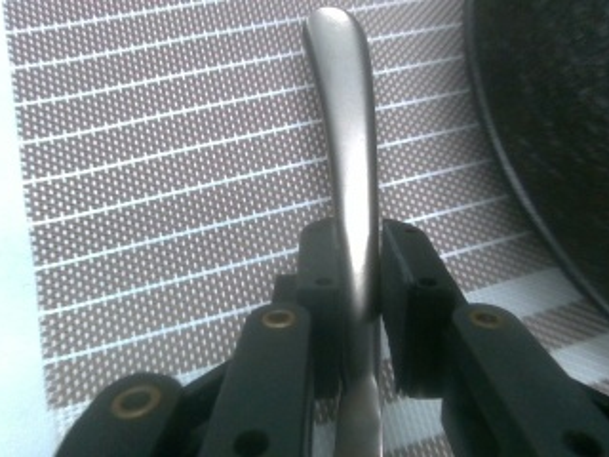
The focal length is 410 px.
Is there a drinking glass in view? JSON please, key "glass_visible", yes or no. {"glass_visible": "no"}
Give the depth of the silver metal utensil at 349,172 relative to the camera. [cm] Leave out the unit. 9.6
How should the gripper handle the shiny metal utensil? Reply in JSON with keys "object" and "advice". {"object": "shiny metal utensil", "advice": "Grip it firmly across the narrow handle, since smooth metal can slip or twist, and keep it clear of the round item on the right when moving."}
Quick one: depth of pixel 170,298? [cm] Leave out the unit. 11.4
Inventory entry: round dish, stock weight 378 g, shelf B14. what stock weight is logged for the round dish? The logged stock weight for the round dish is 378 g.
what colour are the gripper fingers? The gripper fingers are black.
